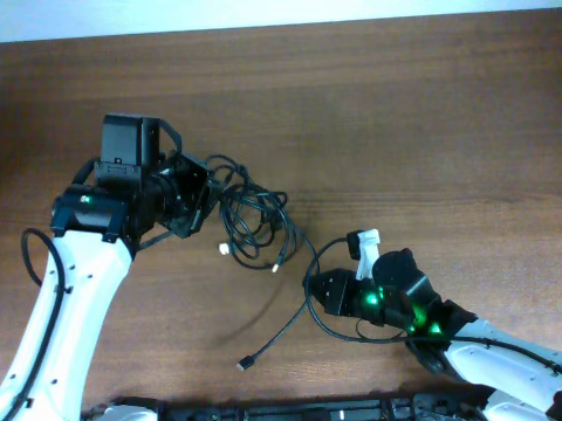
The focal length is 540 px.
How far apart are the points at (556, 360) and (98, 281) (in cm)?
43.1
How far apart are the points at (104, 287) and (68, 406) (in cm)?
10.6
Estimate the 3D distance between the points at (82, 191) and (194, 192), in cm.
17.0
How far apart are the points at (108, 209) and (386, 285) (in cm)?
34.4
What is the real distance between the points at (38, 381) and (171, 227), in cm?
29.9
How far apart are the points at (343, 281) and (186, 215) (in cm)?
23.7
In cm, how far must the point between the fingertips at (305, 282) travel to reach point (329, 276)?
5.7
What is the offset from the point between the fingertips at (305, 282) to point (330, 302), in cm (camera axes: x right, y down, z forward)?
3.4, 1.6, -8.8
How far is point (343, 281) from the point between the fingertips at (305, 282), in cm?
11.0
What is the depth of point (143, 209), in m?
0.536
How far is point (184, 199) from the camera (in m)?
0.650
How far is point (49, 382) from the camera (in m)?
0.422
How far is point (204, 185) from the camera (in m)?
0.661
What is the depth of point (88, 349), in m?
0.466
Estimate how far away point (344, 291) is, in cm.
75.0
